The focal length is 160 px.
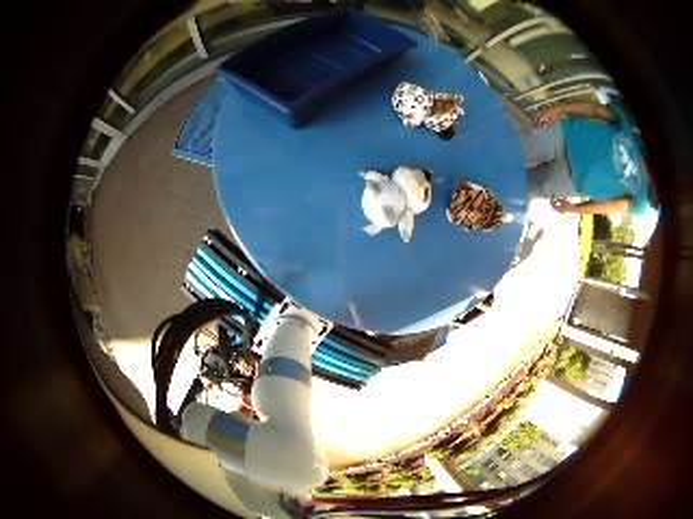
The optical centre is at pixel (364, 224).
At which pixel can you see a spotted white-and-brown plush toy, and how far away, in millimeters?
(427,107), 261 millimeters

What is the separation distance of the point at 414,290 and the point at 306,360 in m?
0.27

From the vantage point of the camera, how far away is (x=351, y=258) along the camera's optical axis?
0.32 meters

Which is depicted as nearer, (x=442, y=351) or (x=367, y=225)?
(x=367, y=225)

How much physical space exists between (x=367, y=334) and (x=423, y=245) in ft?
0.90

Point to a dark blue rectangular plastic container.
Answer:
(315, 57)

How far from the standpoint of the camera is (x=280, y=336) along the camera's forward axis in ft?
0.89

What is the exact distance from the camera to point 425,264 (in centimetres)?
36.0

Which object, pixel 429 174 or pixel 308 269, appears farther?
pixel 308 269

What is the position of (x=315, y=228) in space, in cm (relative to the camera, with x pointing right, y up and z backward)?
(-8.6, 2.0, -29.3)

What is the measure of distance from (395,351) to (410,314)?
0.544 ft

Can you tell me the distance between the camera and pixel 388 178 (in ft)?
0.96

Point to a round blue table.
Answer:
[315, 206]

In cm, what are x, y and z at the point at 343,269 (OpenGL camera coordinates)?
(-3.6, -5.8, -31.2)

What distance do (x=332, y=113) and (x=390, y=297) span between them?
16.17 inches

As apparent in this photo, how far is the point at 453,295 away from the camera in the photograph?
0.40m

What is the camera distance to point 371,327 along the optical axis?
341 mm

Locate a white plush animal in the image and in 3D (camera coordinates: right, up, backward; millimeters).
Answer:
(395, 200), at (55, 64, -262)

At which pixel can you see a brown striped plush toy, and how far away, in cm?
(475, 206), 30.7 cm

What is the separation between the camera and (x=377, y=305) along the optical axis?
33.9 cm

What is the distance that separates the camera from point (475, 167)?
383mm

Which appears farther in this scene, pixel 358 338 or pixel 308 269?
pixel 358 338
